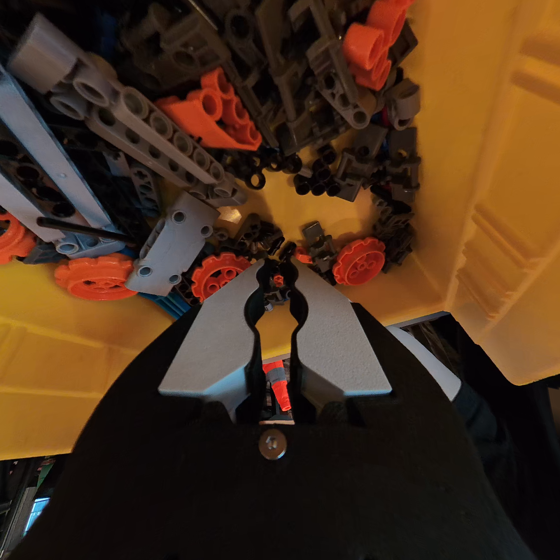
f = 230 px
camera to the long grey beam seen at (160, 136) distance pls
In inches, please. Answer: Roughly 2.9 in
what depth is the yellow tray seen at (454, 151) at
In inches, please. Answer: Roughly 3.1 in
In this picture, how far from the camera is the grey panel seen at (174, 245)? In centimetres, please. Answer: Roughly 11.8 cm
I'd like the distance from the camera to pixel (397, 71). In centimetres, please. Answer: Roughly 8.5 cm
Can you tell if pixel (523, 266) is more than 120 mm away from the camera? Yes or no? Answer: No
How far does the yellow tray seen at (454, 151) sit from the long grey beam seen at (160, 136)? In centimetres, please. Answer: Roughly 9.6 cm
